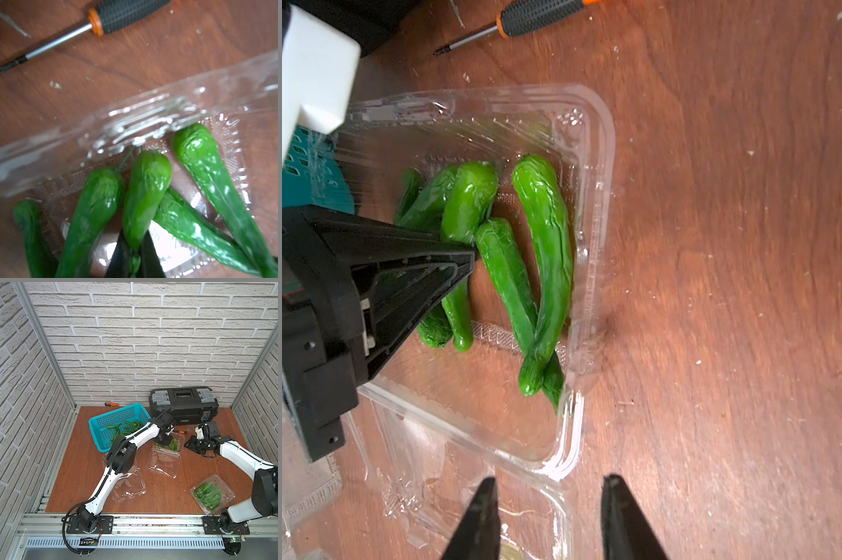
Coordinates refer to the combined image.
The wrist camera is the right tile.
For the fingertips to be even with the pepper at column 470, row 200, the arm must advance 13.3 centimetres.
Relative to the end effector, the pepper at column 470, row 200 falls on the left.
